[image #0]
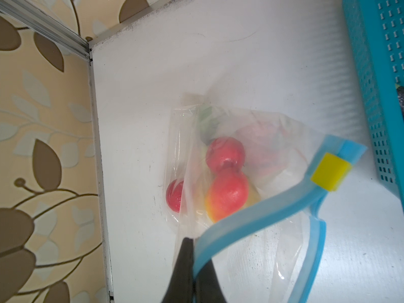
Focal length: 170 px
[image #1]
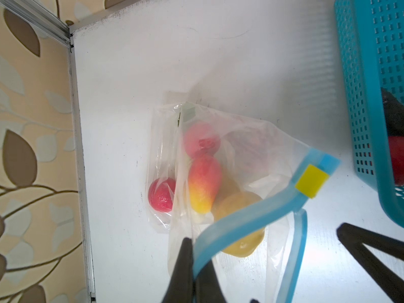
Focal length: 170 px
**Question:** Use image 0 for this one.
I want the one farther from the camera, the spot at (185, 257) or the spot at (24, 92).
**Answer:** Ranking the spot at (185, 257) and the spot at (24, 92) by depth, the farther comes out as the spot at (24, 92).

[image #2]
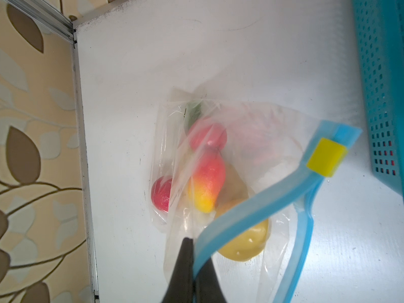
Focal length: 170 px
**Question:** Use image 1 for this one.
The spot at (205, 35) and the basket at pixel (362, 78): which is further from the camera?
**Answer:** Of the spot at (205, 35) and the basket at pixel (362, 78), the camera is farther from the spot at (205, 35).

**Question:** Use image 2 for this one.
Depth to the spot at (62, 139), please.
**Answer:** The estimated depth of the spot at (62, 139) from the camera is 16 inches.

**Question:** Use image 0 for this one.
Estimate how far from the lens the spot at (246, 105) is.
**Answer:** From where the picture was taken, the spot at (246, 105) is about 12 inches away.

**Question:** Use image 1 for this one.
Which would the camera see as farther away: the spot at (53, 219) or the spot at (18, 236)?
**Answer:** Checking the spot at (53, 219) against the spot at (18, 236), the farther from the camera turns out to be the spot at (53, 219).

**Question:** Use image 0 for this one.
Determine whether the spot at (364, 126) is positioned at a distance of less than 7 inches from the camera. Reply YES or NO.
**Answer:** NO

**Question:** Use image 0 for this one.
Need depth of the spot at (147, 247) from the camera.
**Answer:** In camera coordinates, the spot at (147, 247) has a depth of 15 inches.

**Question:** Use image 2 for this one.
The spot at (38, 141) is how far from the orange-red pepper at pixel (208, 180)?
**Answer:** The distance from the orange-red pepper at pixel (208, 180) to the spot at (38, 141) is 16 inches.

